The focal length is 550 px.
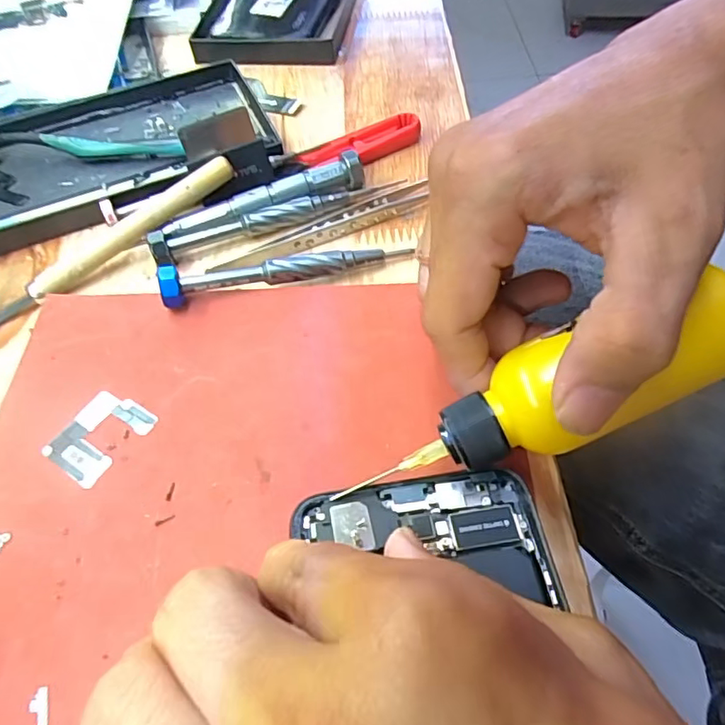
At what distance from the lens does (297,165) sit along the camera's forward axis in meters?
0.294

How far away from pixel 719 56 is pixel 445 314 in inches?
4.17

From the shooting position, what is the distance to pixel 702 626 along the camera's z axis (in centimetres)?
35.7

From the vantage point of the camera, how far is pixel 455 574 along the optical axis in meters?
0.085

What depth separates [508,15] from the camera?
1.712m

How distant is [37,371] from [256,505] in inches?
4.34

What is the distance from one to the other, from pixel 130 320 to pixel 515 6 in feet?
6.328

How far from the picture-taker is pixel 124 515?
0.609ft

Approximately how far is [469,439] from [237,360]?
100mm

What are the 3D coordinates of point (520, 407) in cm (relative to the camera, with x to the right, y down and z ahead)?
(4.8, 1.4, 16.8)

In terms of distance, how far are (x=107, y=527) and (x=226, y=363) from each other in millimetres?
72

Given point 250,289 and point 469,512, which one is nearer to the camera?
point 469,512

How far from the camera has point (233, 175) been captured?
26.9 centimetres

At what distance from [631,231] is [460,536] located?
100mm

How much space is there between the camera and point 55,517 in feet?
0.611

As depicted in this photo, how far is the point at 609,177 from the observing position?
143 mm

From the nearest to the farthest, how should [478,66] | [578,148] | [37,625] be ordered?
[578,148] → [37,625] → [478,66]

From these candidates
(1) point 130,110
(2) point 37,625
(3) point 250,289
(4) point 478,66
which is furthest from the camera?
(4) point 478,66

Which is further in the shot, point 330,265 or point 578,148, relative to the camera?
point 330,265

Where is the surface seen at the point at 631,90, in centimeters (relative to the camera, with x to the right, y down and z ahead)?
(7.3, -7.4, 15.0)

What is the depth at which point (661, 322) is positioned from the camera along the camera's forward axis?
13.2cm

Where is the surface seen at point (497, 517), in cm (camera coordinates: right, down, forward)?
(4.2, 4.9, 17.4)
